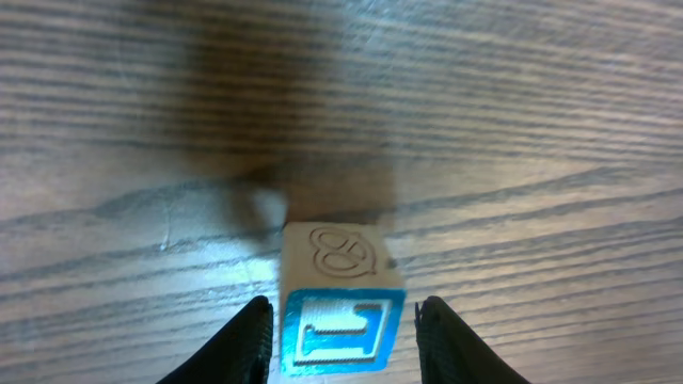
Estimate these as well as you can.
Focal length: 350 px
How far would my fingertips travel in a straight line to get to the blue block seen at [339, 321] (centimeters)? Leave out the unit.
1.0
